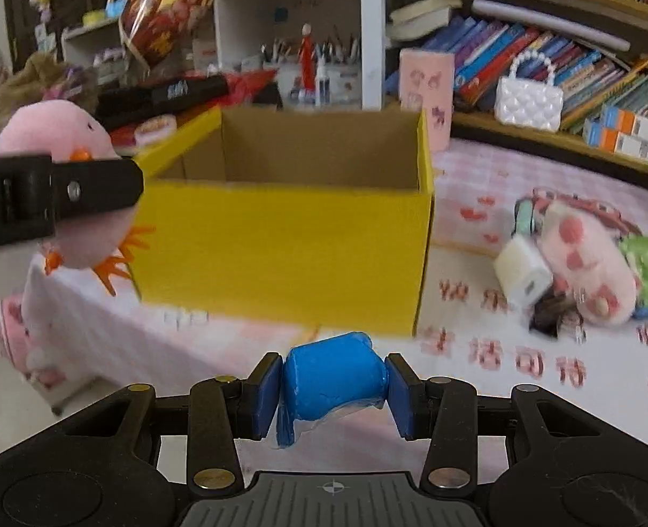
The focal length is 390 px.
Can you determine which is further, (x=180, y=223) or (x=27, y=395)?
(x=27, y=395)

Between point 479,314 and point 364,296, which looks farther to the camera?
point 479,314

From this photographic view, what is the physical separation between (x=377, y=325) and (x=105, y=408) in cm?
23.2

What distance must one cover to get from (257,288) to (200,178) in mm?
189

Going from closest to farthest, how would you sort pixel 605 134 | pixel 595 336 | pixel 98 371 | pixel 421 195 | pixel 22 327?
pixel 421 195, pixel 595 336, pixel 98 371, pixel 605 134, pixel 22 327

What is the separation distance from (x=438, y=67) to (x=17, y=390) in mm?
1547

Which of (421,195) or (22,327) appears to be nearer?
(421,195)

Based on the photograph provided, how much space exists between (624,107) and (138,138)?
92.2 centimetres

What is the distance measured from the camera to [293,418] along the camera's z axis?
120mm

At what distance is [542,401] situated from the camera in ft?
0.255

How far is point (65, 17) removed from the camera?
1.310m

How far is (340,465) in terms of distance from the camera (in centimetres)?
25.6

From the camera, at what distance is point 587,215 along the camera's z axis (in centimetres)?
28.7

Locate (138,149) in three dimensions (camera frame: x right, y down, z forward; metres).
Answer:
(-0.337, -0.207, 0.650)

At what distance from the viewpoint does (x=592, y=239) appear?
0.898ft

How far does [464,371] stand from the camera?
0.264 meters

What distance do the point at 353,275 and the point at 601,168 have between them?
0.608 m

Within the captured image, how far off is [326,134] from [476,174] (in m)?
0.239

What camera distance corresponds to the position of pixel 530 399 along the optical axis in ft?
0.261

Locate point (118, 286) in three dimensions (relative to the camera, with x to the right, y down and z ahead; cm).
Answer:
(-20.0, 2.2, 35.2)

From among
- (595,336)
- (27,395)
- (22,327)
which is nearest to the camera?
(595,336)

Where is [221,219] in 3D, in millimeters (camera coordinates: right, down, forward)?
(-69, -30, 263)

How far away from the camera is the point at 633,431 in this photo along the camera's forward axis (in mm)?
202
